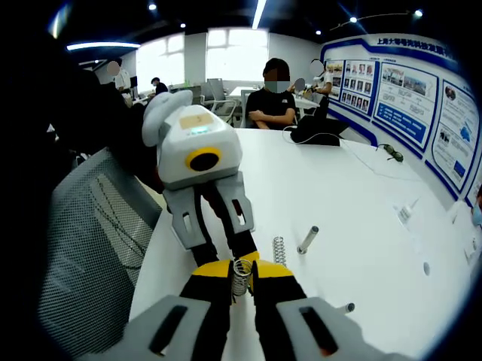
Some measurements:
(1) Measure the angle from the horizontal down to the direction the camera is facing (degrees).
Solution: About 37 degrees
